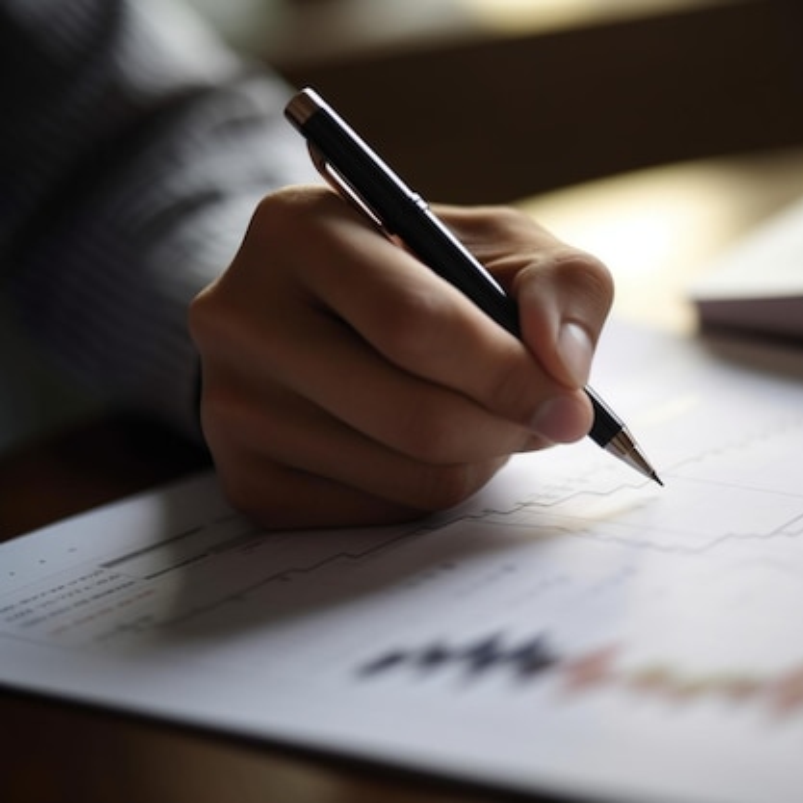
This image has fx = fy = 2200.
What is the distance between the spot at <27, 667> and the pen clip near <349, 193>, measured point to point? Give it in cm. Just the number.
14.4
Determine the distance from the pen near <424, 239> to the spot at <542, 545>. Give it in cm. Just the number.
8.3
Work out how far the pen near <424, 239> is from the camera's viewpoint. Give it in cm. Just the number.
54.1
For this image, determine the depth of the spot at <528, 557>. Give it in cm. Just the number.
51.0
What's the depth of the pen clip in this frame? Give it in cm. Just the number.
55.3
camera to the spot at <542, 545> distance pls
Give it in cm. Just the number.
51.8
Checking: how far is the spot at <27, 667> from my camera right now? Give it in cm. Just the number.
48.7
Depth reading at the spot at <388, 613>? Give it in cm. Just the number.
48.7
